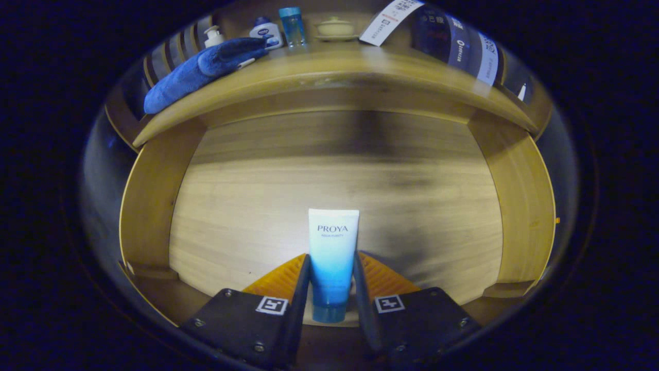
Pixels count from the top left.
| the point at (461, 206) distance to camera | 161 millimeters |
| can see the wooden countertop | yes |
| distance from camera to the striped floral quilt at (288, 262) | no striped floral quilt in view |
